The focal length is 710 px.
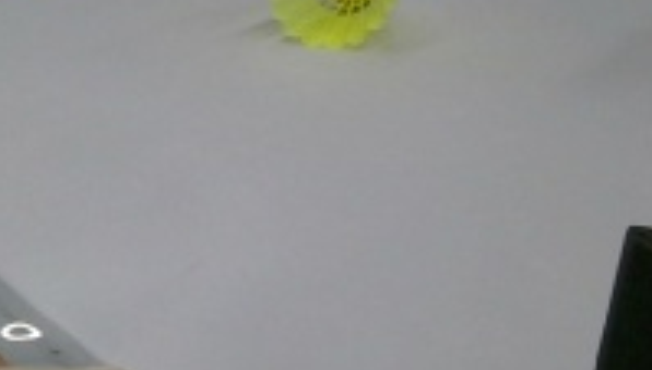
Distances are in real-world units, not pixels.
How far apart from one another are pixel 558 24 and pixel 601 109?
10.1 centimetres

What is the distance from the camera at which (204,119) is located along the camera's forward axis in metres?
0.30

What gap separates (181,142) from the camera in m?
0.28

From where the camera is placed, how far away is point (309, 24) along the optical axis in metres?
0.37

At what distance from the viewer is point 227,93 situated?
321mm

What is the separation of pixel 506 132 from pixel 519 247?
7.8cm

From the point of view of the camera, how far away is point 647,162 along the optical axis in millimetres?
283

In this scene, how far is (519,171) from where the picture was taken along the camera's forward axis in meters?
0.27

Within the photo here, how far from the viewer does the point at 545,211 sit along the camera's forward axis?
0.25 metres

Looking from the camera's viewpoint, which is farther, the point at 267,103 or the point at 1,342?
the point at 267,103

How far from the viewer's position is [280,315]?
0.20 m

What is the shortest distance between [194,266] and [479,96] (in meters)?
0.17

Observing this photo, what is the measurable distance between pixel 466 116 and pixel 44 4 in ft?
0.87

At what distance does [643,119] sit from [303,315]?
185 mm

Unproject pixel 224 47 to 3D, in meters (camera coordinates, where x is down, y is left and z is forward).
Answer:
(-0.070, 0.053, 0.369)

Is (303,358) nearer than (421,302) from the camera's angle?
Yes

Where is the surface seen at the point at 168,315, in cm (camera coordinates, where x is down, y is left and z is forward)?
(3.7, 4.4, 19.4)

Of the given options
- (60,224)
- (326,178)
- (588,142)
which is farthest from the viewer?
(588,142)

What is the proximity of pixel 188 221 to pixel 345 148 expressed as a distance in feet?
0.25

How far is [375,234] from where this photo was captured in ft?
0.77

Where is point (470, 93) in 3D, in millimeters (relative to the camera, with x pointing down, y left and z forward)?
(-39, -61, 331)

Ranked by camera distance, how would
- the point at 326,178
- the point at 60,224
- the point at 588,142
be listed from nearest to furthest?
1. the point at 60,224
2. the point at 326,178
3. the point at 588,142

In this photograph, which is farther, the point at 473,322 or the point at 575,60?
the point at 575,60
